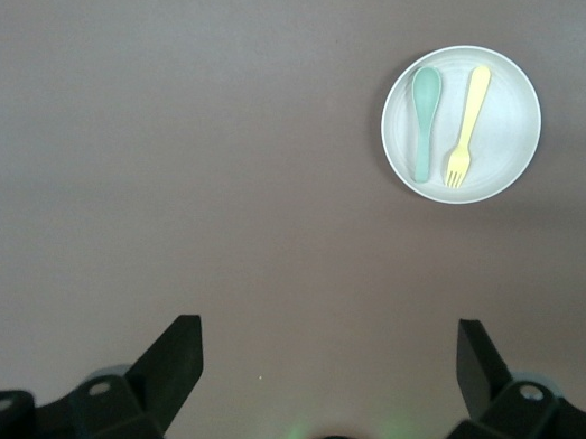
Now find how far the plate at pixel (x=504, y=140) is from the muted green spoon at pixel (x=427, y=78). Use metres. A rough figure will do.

0.13 m

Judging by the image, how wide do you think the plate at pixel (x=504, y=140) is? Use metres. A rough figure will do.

0.20 m

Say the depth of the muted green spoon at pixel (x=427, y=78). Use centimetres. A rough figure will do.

55 cm

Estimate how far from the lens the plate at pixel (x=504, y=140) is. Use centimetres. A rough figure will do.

57 cm

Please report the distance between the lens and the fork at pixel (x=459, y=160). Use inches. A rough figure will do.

22 in

